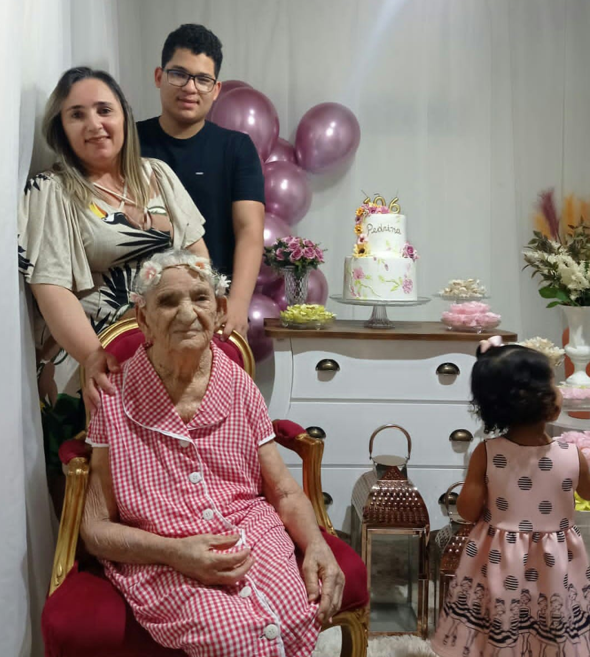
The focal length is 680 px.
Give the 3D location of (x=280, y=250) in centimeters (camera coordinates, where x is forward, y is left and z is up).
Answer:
(306, 7, 35)

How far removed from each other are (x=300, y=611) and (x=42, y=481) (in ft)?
3.18

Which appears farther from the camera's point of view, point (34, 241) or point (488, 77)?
point (488, 77)

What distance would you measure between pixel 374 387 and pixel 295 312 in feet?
1.55

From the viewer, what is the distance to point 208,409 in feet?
5.94

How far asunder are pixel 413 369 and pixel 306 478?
3.28ft

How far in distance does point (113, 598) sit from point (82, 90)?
1508 mm

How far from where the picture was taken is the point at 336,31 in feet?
12.6

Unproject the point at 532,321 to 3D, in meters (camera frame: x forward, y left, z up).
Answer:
(3.98, -1.40, 0.04)

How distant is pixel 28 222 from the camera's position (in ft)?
6.77

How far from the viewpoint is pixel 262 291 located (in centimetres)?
343

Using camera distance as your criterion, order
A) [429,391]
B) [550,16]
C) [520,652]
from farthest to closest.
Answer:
[550,16]
[429,391]
[520,652]

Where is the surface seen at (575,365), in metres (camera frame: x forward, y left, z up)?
(3.00, -1.25, -0.17)

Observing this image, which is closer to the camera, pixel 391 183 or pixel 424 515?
pixel 424 515

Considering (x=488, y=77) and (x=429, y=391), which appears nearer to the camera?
(x=429, y=391)

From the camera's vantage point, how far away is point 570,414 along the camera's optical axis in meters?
2.92

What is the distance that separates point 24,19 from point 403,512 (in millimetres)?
2059

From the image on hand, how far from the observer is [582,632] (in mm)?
1811

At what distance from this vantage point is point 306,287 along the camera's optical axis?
10.3 ft

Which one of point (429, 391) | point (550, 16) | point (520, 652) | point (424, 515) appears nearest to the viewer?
point (520, 652)

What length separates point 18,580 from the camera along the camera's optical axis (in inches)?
72.5

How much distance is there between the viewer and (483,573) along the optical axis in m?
1.87

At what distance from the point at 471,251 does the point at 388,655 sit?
237 centimetres
